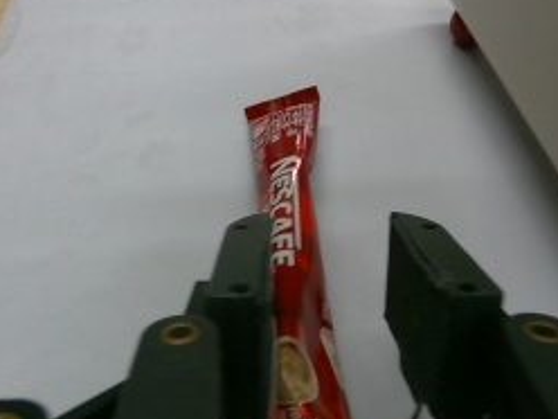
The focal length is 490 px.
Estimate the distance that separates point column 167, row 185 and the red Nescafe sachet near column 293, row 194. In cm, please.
Somewhere around 4.7 centimeters.

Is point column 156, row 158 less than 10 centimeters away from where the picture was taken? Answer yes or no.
No

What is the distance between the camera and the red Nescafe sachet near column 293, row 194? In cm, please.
Close to 13.0 centimeters.

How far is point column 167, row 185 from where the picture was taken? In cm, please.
It's about 15.5 centimeters away.

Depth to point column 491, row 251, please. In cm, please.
14.1 centimeters or so.

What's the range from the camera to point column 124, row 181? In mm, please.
Approximately 156 millimeters.

